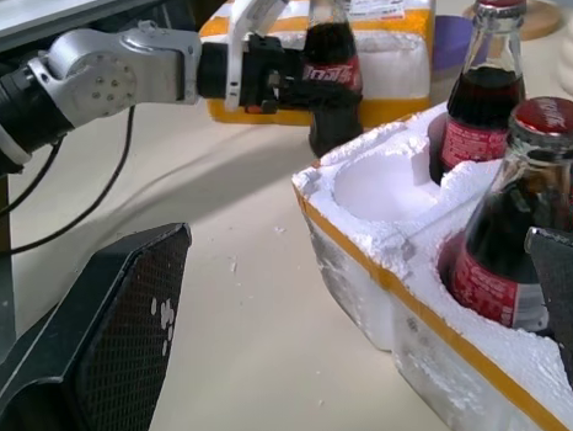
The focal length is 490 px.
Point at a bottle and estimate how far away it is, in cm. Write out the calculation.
Position in the image: (494, 281)
Opposite edges: (482, 198), (572, 223)
Apparent span = √((572 − 482)² + (223 − 198)²) = 93 px
Real span ≈ 3.9 cm
Distance from the camera = focal length × real span ÷ apparent span = 490 × 3.9 ÷ 93 = 20.5 cm
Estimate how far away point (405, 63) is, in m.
0.482
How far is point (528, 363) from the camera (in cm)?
19.8
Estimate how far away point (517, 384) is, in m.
0.192
